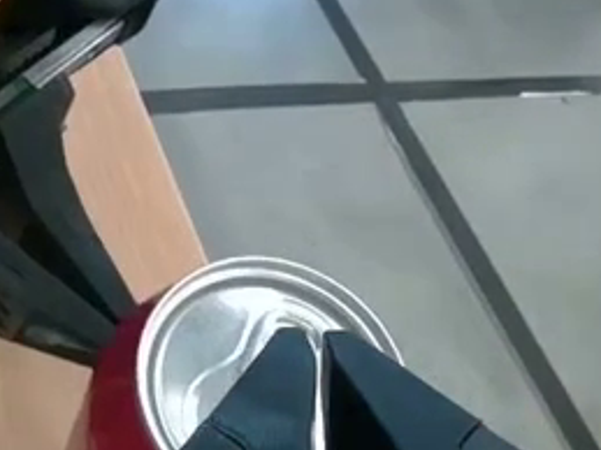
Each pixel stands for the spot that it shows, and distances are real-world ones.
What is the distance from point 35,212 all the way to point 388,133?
1.741m

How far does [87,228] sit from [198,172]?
4.651 ft

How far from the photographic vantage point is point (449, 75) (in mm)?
2137

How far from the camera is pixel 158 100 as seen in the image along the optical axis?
1.684 meters

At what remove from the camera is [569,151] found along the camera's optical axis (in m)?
2.133

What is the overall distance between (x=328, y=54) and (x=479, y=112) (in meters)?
0.444

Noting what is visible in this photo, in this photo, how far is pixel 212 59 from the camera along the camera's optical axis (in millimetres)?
1831

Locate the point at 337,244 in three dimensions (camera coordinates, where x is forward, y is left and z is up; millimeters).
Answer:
(1633, -77, -43)

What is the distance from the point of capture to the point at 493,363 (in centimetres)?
160.5

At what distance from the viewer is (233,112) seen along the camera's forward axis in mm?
1748

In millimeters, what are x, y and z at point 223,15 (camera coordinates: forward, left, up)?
(1944, 200, 540)

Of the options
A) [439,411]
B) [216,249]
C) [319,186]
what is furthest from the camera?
[319,186]

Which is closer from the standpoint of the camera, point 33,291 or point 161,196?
point 33,291

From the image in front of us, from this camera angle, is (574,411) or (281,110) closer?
(574,411)

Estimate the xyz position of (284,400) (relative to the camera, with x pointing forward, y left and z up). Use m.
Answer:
(0.080, 0.002, -0.019)

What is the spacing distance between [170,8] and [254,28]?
0.219 m

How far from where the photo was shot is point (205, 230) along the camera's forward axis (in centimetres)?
152.8

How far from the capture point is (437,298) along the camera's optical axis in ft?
5.409

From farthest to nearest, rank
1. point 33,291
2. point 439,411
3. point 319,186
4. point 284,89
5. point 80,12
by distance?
1. point 284,89
2. point 319,186
3. point 80,12
4. point 33,291
5. point 439,411

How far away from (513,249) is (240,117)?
0.721 m

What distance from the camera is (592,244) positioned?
6.359 feet

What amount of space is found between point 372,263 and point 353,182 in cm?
22.0

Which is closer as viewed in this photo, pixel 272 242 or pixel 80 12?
pixel 80 12
